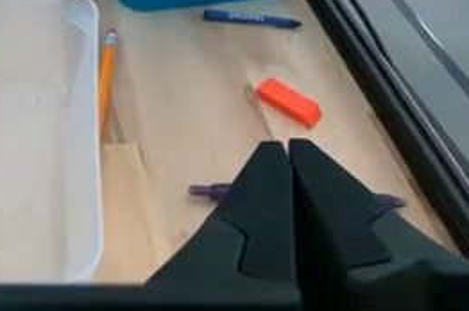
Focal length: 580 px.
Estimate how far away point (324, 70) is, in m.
0.465
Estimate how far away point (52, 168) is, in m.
0.319
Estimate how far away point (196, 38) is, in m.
0.450
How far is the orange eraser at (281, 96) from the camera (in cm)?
40.9
